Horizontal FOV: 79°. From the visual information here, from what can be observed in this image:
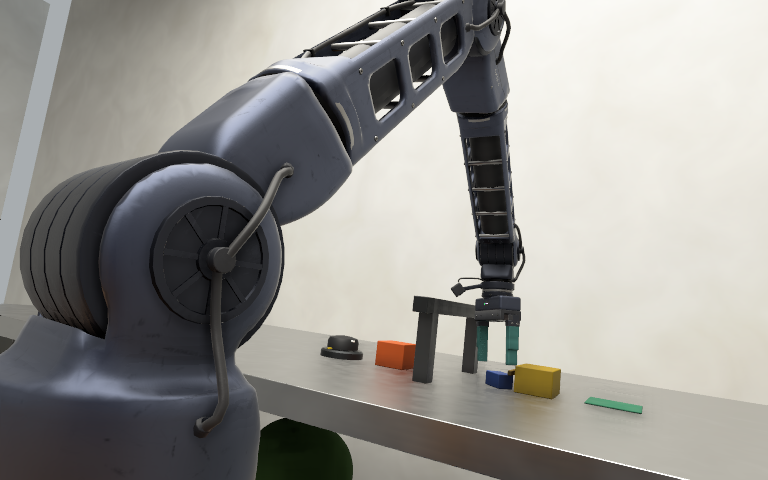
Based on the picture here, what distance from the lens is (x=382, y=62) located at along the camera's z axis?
1.447 ft

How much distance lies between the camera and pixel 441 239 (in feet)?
7.32

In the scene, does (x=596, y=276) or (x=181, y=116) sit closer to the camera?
(x=596, y=276)

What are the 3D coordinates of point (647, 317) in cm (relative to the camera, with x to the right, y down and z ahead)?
(99.0, 29.1, 176.3)

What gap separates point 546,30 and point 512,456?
2.11 metres

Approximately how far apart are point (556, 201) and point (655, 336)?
25.34 inches

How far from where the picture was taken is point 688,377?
65.71 inches

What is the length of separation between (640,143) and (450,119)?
853mm

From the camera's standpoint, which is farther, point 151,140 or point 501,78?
point 151,140

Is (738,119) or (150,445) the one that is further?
(738,119)

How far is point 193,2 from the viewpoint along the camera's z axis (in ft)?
11.79

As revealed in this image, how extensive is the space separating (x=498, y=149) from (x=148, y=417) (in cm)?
71.3

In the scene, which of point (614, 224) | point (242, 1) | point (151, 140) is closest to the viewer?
point (614, 224)

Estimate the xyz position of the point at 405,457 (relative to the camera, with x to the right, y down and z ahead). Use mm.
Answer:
(98, 986, 2129)

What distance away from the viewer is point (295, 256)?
2.65 meters

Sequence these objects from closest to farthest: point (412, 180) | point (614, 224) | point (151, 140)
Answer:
point (614, 224) → point (412, 180) → point (151, 140)

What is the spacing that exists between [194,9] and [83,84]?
4.776 ft

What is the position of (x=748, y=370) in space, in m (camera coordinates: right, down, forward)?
(1.236, 0.442, 1.591)

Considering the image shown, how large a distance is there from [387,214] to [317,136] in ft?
6.68

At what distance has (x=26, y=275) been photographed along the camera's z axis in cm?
29.9

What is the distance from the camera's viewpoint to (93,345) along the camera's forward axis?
24.6 centimetres

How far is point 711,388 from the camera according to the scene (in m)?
1.63

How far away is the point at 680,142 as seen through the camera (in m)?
1.81
